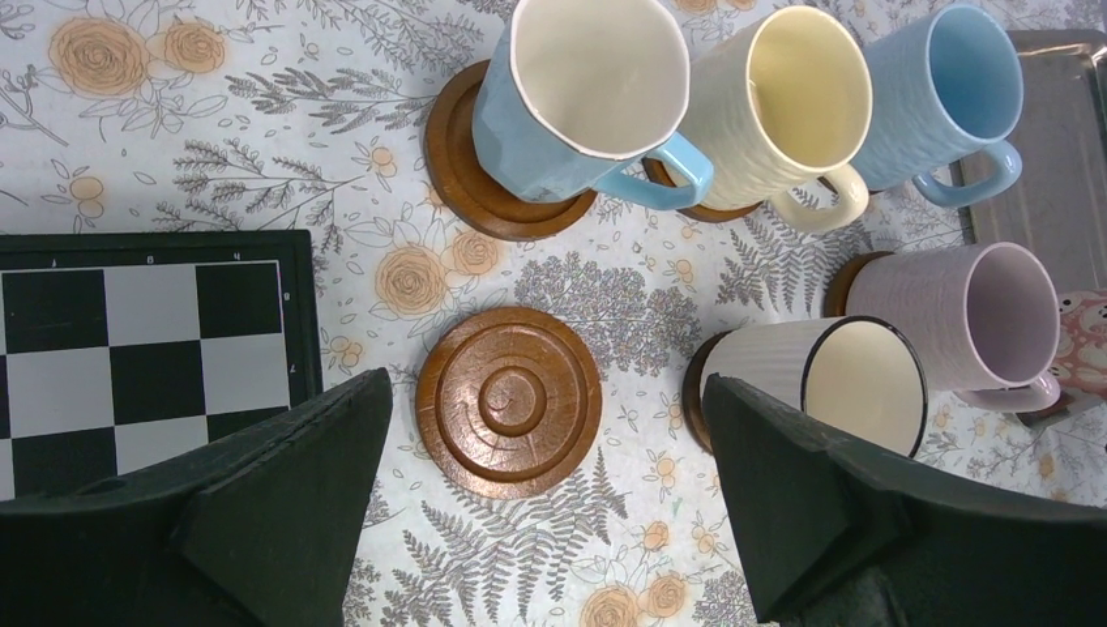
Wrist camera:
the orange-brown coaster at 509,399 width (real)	10.9 cm
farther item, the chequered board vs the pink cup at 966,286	the pink cup
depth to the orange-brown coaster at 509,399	32.5 cm
